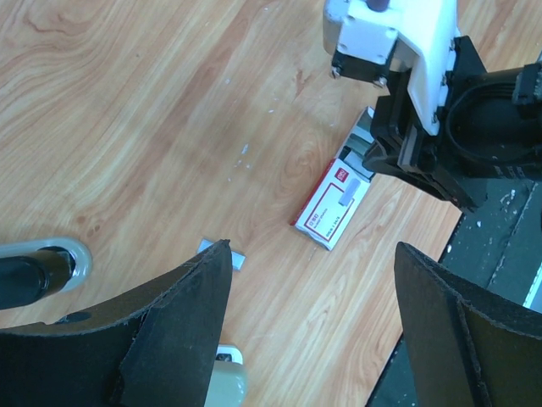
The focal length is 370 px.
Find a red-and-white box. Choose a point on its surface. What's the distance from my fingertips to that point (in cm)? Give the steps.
Where the fingertips would meet: pixel (312, 249), depth ≈ 14.9 cm
Red-and-white box: pixel (328, 211), depth ≈ 30.2 cm
Ahead = object depth - fingertip depth = 30.2 - 14.9 = 15.3 cm
Right of the fingertips ≈ 1.2 cm
Down from the fingertips ≈ -1.4 cm
Total distance = √(ahead² + right² + down²) = √(15.3² + 1.2² + (-1.4)²) = 15.4 cm
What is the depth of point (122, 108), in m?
0.259
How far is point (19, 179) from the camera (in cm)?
23.9
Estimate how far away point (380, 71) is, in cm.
14.9
